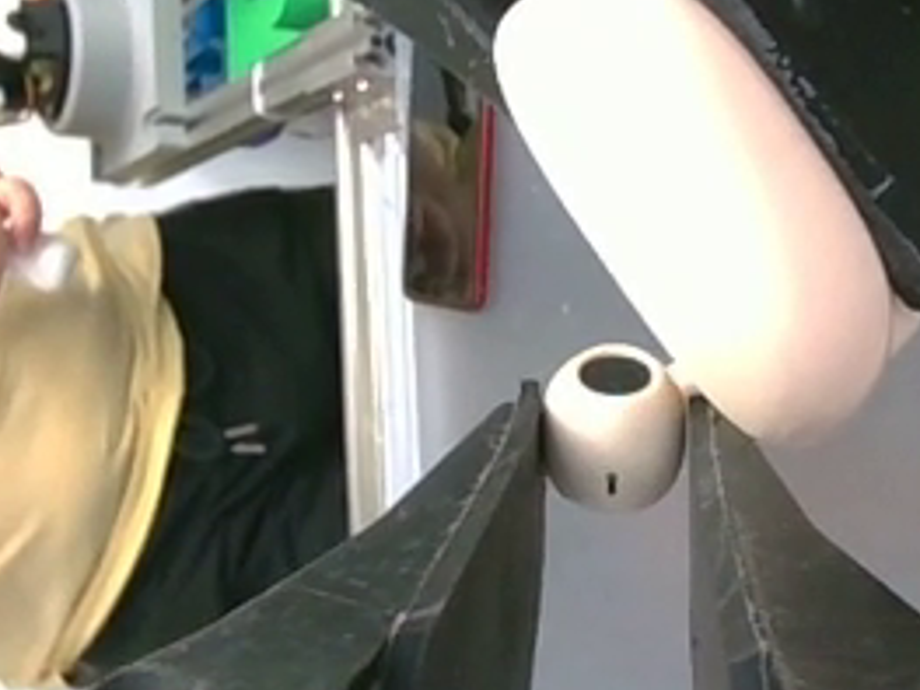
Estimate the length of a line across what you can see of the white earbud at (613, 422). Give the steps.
True size ≈ 1.7 cm
Opposite edges: (613, 348), (613, 509)
Apparent size = 509 - 348 = 161 px
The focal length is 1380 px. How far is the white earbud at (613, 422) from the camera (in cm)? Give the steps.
Distance from the camera = focal length * true size / apparent size = 1380 * 1.7 / 161 = 14.6 cm
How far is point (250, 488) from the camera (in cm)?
101.5
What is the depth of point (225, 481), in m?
1.01
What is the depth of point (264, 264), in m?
1.06
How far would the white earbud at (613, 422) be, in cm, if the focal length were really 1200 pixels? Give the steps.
Distance from the camera = focal length * true size / apparent size = 1200 * 1.7 / 161 = 12.7 cm
